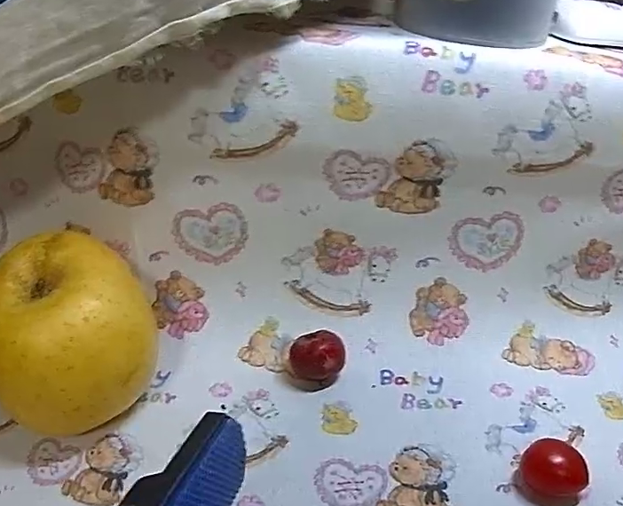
Q1. Estimate the distance from the camera to the cherry tomato @ (554, 470). [centimetres] Round it. Return JSON.
A1. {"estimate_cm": 18}

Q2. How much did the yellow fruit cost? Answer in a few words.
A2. Can't tell from the photo.

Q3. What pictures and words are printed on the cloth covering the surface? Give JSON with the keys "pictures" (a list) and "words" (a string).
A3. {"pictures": ["teddy bears", "rocking horses", "hearts", "yellow ducks", "pink flowers"], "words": "Baby Bear"}

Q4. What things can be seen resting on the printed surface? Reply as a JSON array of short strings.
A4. ["yellow apple", "small dark red round fruit", "small shiny bright red fruit", "blue and black object", "grey cylindrical object", "off-white cloth", "white object at the top right"]

